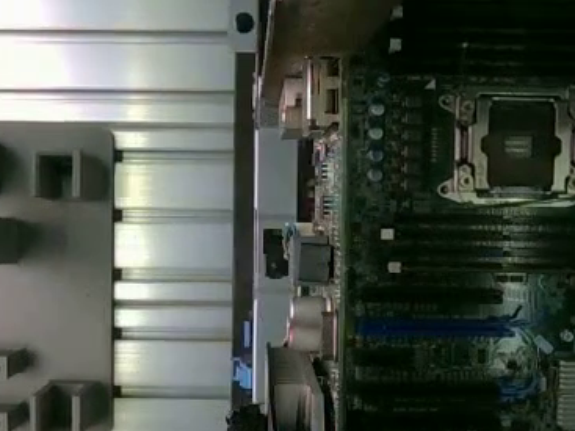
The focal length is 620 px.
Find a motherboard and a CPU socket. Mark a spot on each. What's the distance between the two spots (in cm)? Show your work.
Motherboard: pixel (527, 199), depth: about 39.0 cm
CPU socket: pixel (520, 137), depth: about 38.9 cm
Gap across the image: about 4.0 cm
Depth gap = 39.0 - 38.9 = 0.1 cm
Distance = sqrt(gap across the image^2 + depth gap^2) = sqrt(4.0^2 + 0.1^2) = 4.0 cm
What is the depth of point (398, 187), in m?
0.39
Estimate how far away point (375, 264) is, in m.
0.39
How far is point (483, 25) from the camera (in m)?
0.39
